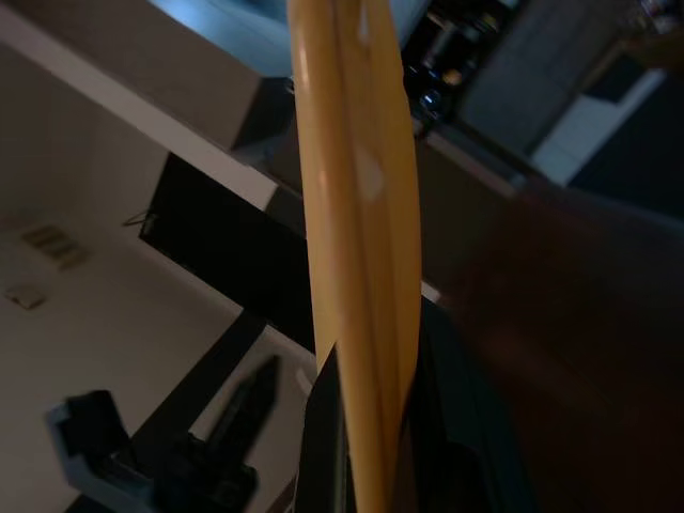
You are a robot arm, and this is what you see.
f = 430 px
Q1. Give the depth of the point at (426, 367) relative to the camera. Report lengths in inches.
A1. Measured from the camera, the point at (426, 367) is 3.1in away.

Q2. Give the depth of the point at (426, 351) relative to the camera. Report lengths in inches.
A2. Measured from the camera, the point at (426, 351) is 3.2in away.

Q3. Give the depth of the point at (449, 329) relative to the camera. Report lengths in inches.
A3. Measured from the camera, the point at (449, 329) is 3.4in away.

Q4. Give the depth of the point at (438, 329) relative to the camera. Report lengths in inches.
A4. Measured from the camera, the point at (438, 329) is 3.3in away.

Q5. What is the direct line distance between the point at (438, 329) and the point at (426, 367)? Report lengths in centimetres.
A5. Taking depth into account, the point at (438, 329) and the point at (426, 367) are 1.0cm apart.

